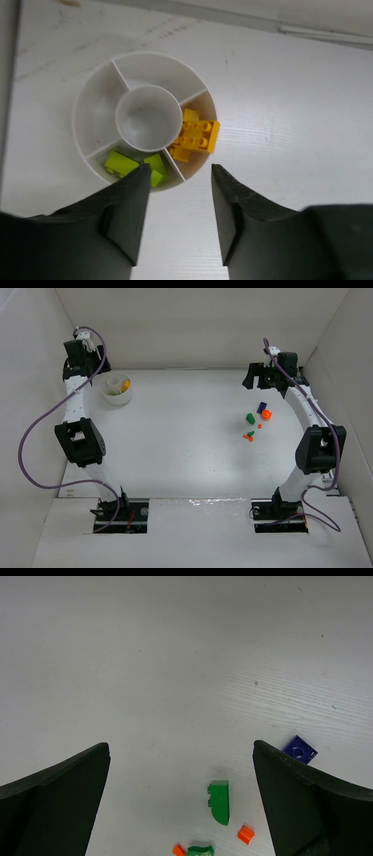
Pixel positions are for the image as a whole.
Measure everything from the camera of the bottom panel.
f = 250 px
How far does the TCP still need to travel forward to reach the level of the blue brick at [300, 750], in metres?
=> 0.078m
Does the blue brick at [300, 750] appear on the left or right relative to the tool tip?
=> right
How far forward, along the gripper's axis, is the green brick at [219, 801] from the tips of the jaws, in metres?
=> 0.030m
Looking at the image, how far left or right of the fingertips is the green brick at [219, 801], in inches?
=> right: 1.6in
